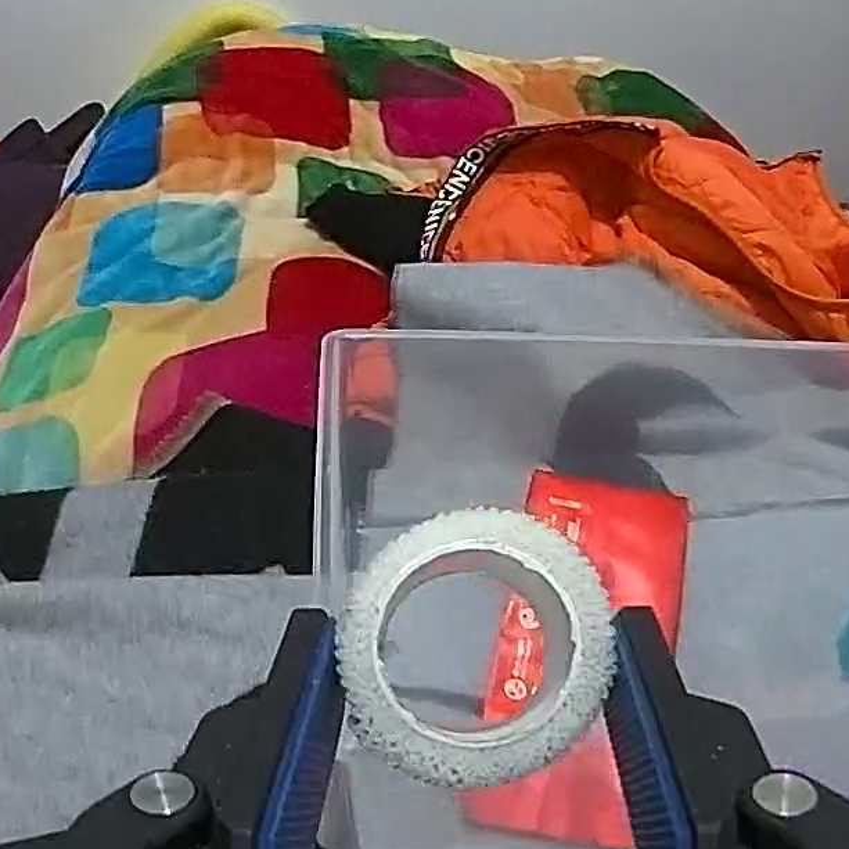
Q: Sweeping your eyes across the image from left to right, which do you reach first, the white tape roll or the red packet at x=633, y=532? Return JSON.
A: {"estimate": "the white tape roll"}
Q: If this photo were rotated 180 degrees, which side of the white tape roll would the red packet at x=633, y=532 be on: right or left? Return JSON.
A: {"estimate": "left"}
